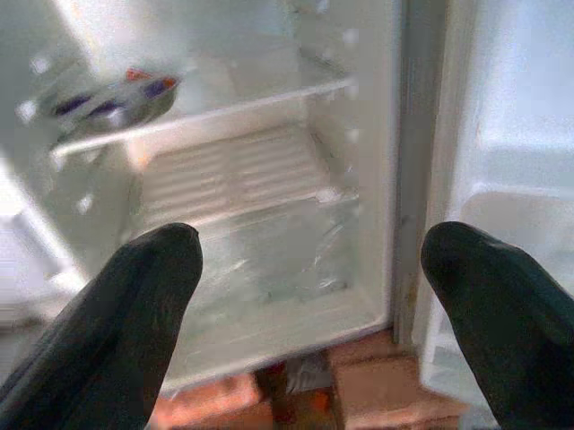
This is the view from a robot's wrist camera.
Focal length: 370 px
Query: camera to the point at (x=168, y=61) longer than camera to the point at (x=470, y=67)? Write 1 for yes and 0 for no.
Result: 1
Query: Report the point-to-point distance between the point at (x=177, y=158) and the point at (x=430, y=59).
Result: About 48.7 cm.
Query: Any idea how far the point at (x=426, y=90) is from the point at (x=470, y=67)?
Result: About 9.5 cm.
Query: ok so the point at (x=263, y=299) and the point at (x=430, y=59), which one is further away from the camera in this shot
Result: The point at (x=263, y=299).
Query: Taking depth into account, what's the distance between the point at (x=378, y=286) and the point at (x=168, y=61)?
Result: About 50.8 cm.
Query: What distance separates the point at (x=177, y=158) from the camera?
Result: About 67.0 cm.
